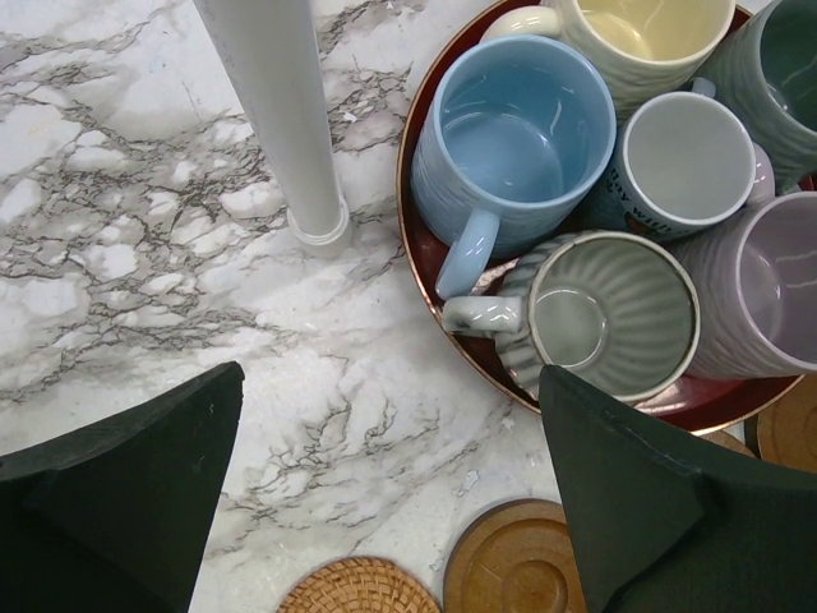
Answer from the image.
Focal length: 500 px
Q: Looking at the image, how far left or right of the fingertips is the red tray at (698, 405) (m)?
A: Close to 0.19 meters to the right.
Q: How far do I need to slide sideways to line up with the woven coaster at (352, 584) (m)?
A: It's 0.03 meters to the left.
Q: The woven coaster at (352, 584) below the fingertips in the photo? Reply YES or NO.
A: YES.
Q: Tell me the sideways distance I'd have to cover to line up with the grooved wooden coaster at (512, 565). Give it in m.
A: That's 0.07 meters to the right.
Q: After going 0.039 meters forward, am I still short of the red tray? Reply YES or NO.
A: YES.
